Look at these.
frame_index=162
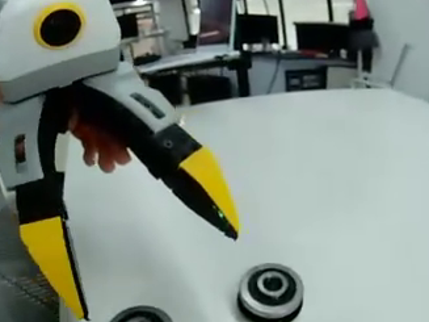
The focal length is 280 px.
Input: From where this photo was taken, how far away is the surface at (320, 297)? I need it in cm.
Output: 17 cm
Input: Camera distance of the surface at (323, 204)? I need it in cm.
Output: 27 cm
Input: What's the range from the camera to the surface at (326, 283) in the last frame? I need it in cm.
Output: 18 cm
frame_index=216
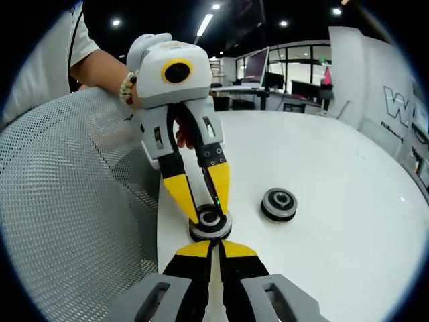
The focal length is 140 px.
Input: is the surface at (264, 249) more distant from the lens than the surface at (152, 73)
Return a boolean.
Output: true
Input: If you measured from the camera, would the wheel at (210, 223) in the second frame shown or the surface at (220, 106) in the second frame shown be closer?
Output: the wheel at (210, 223) in the second frame shown
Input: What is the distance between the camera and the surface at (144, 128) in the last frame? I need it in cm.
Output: 13 cm
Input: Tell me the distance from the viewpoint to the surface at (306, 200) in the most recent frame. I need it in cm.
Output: 16 cm
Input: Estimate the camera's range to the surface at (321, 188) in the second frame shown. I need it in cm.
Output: 18 cm
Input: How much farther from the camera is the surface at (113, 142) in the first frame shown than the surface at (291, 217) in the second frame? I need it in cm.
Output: 4 cm
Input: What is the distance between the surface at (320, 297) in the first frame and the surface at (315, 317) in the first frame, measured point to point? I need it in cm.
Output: 2 cm
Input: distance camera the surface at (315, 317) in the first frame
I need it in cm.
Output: 15 cm
